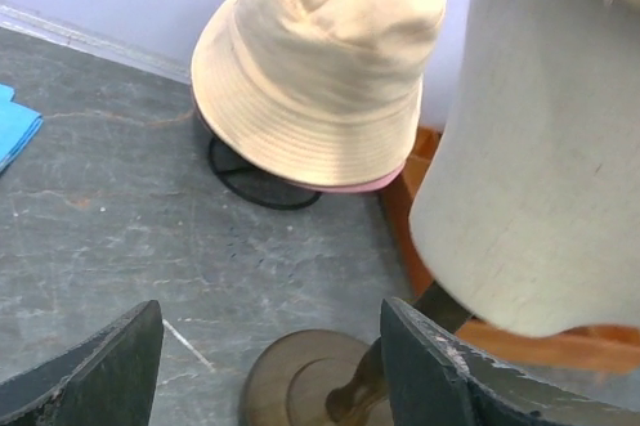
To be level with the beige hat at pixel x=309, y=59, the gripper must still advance 30.0 centimeters.
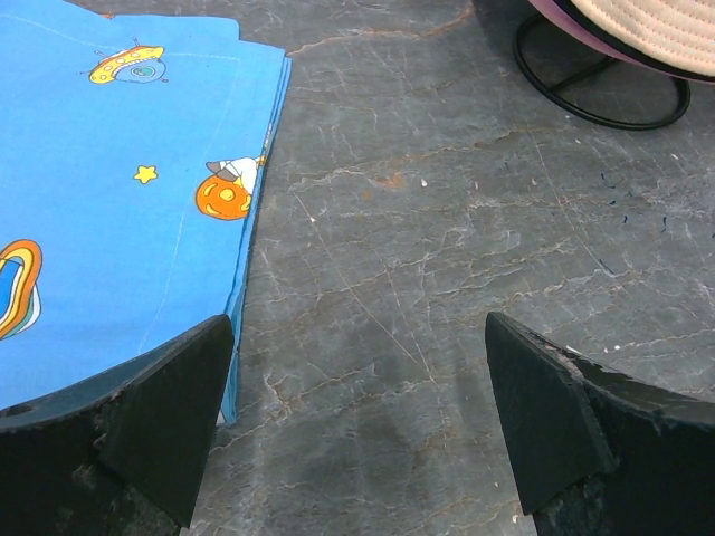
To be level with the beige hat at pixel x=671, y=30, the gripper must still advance 16.5 centimeters.
